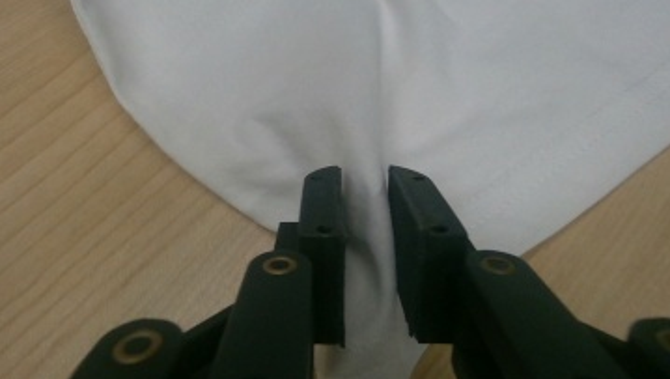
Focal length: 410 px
Prompt: Which has more distance from the camera: the spot at pixel <30, 6> or the white cloth at <392, 68>?
Response: spot at pixel <30, 6>

Prompt: Give me the range from the camera to the spot at pixel <476, 55>. Give it in centimetres. Just the number.
Response: 12.3

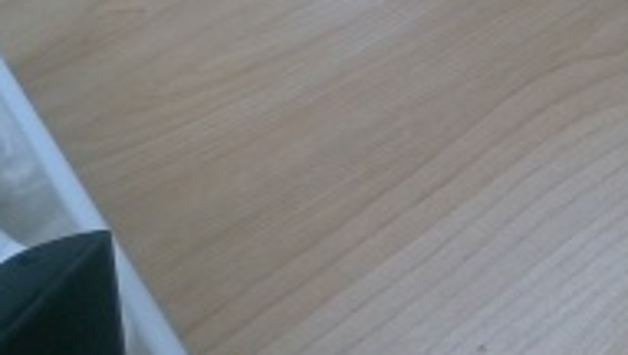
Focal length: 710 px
Prompt: Which has more distance from the camera: the spot at pixel <412, 327> or the spot at pixel <93, 142>?
Response: spot at pixel <93, 142>

Prompt: Give me the range from the camera to the spot at pixel <254, 241>. Give it in centimetres. Just the number.
Response: 25.4

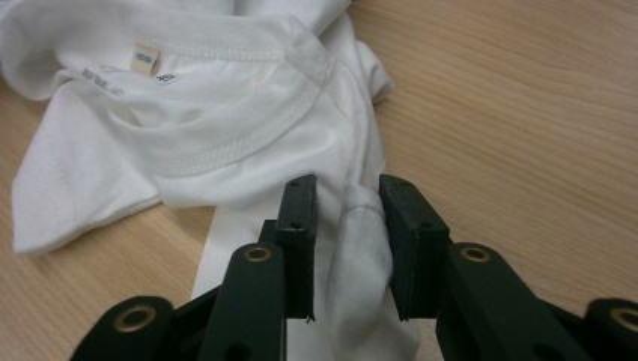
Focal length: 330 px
Prompt: Which has more distance from the camera: the spot at pixel <571, 56> or the spot at pixel <91, 244>?
Response: spot at pixel <571, 56>

Prompt: Give me the range from the camera to the shirt at <226, 128>. Give it in centimetres. Just the number.
Response: 10.7

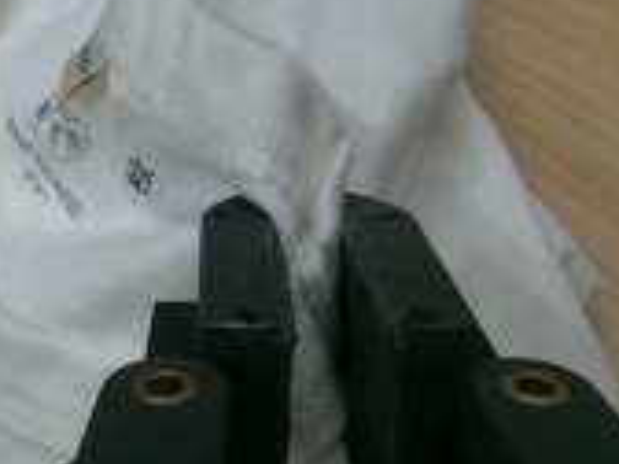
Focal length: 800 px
Prompt: Which has more distance from the camera: the spot at pixel <57, 86> or the spot at pixel <75, 318>?
Response: spot at pixel <57, 86>

Prompt: Give me the range from the camera to the printed neck label at <64, 134>. Give it in centimetres. Just the number.
Response: 13.5

